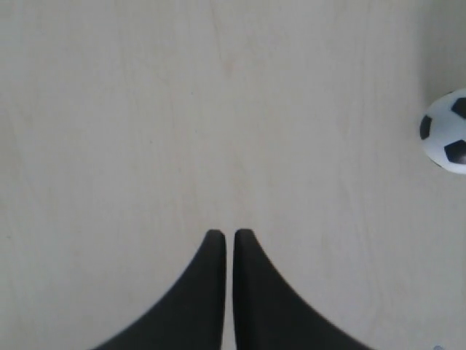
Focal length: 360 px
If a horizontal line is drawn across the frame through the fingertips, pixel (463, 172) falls above it.
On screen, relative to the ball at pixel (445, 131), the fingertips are lower.
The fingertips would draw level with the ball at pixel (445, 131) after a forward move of 0.037 m.
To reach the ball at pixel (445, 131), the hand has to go right.
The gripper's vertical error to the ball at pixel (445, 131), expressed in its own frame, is 0.032 m up.
